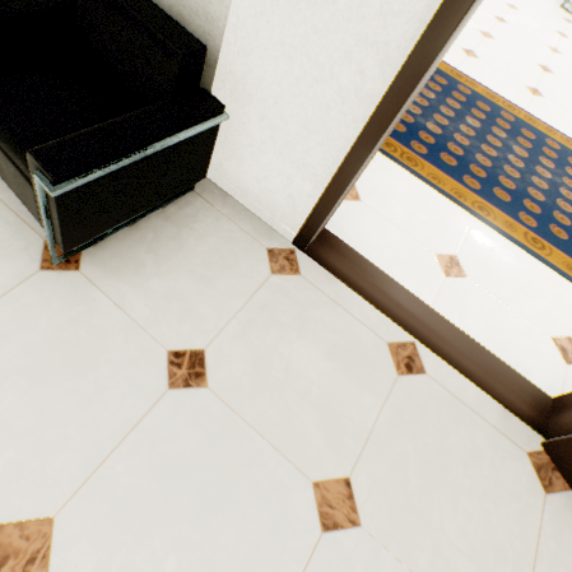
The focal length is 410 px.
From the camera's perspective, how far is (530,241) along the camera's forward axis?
9.54ft

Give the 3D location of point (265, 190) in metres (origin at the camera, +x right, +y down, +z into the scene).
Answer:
(-0.11, -0.50, 2.07)

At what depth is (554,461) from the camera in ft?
6.85

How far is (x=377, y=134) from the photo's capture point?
1541 mm

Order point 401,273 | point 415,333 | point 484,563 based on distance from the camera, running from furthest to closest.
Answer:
1. point 401,273
2. point 415,333
3. point 484,563

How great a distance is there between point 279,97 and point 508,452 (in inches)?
73.6

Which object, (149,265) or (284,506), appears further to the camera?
(149,265)

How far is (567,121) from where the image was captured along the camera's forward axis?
163 inches

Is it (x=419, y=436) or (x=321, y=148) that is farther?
(x=419, y=436)

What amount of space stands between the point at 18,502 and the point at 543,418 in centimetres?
226

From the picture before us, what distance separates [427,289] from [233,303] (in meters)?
1.12

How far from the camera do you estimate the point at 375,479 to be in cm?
176

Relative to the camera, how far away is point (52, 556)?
4.19 feet

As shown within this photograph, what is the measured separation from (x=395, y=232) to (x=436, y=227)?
0.33 meters

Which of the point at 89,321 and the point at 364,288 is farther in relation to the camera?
the point at 364,288

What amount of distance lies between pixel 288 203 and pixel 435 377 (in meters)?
1.09

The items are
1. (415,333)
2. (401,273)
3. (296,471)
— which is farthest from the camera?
(401,273)

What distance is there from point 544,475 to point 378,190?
5.43 ft

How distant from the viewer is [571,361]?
2.48 metres

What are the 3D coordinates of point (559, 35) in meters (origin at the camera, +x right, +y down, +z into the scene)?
(3.64, -3.40, 5.56)

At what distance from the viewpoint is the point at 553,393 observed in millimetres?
2318

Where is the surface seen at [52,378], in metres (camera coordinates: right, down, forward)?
(-0.87, 0.34, 1.48)

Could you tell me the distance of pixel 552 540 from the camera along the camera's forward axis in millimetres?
1918
